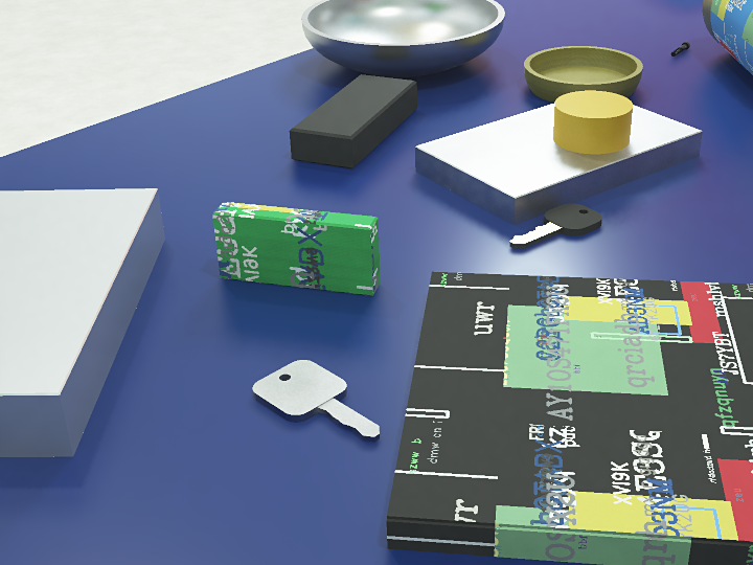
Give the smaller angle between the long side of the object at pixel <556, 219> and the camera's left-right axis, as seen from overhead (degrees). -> 37
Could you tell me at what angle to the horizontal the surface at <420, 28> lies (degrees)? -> 30
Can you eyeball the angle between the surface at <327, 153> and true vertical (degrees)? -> 0
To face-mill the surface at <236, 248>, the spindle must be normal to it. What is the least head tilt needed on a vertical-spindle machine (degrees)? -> 90
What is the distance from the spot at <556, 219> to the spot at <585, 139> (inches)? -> 2.1
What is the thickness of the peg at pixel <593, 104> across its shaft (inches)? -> 1.4
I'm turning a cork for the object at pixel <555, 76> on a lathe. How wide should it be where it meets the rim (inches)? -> 2.3
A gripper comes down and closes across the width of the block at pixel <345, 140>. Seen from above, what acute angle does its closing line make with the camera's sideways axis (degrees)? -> 25
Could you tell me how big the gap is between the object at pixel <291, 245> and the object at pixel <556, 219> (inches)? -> 2.4
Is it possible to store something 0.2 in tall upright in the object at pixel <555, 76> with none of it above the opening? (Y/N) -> Y
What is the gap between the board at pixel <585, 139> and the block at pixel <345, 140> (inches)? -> 1.1
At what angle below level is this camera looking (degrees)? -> 30
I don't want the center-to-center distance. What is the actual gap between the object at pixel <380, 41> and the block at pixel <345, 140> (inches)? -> 0.5
